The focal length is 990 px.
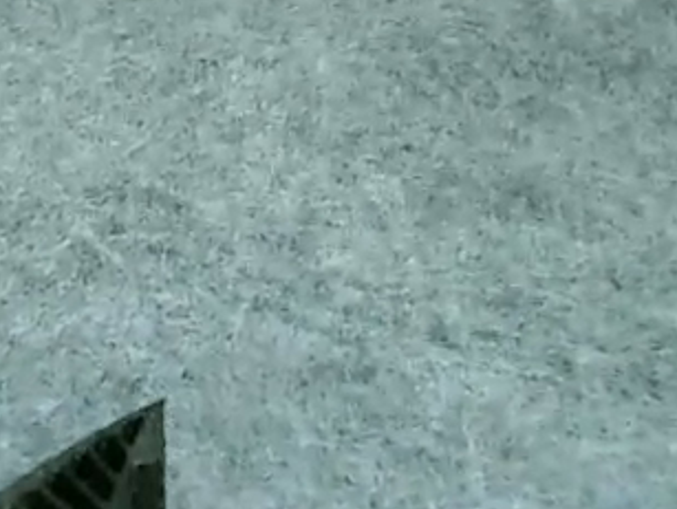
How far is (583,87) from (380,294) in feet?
0.211

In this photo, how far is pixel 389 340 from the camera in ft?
0.604

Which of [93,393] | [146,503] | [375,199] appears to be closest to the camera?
[146,503]

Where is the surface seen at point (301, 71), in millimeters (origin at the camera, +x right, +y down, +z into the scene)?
(-8, -38, 207)

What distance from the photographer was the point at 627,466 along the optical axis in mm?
180

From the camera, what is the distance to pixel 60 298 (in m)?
0.179

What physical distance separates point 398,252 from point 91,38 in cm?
7.8

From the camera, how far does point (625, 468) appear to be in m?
0.179

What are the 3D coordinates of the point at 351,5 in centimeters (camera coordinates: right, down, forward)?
(0.3, -5.3, 21.6)

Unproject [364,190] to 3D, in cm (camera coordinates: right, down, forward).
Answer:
(0.5, -1.2, 19.6)

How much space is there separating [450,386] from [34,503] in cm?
9.3

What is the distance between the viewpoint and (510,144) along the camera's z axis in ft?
0.674

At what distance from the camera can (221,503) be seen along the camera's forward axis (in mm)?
167

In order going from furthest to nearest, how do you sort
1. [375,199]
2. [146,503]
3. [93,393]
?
[375,199]
[93,393]
[146,503]

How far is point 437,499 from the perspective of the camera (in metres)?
0.172

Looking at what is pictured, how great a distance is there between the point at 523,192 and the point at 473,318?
2.9 centimetres

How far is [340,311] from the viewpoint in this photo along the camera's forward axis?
18.5 cm

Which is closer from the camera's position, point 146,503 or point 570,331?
point 146,503

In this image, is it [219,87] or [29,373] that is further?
[219,87]

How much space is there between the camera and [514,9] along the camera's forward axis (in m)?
0.221

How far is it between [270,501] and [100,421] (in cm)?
3.3

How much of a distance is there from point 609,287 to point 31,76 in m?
0.120

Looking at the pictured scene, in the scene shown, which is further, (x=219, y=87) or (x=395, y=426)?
(x=219, y=87)
